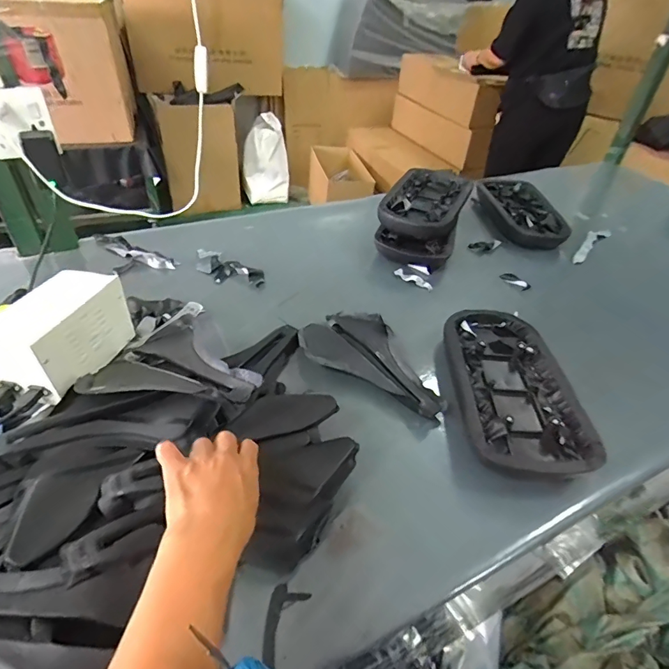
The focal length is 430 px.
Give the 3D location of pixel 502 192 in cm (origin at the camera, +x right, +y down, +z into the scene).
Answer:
(42.5, -35.9, 108.8)

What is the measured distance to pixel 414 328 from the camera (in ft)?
2.751

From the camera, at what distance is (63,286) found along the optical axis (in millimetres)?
548

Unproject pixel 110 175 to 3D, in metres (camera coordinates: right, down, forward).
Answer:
(-1.301, -0.920, 2.499)

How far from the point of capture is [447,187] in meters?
0.963

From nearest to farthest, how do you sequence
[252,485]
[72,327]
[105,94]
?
[252,485], [72,327], [105,94]

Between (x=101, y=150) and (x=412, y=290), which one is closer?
(x=412, y=290)

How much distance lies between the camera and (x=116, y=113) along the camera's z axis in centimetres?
217.6

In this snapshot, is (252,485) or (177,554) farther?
(252,485)

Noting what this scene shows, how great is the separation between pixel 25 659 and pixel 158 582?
0.145 meters

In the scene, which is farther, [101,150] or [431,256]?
[101,150]

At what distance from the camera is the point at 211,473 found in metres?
0.337

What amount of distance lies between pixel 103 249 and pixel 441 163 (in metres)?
2.003

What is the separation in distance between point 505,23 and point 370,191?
955mm

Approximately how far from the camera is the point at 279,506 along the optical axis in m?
0.410

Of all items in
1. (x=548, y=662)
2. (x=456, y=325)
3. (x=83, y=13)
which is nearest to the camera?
(x=456, y=325)

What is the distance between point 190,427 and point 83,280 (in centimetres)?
26.3

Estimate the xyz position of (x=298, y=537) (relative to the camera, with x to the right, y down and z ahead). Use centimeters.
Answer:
(-3.5, 19.5, 41.3)

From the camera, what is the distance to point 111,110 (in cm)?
217.6

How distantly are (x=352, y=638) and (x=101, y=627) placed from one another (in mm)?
204

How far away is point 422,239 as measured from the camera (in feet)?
2.735

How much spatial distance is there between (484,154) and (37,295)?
2103mm

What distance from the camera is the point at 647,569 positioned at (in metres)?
1.117
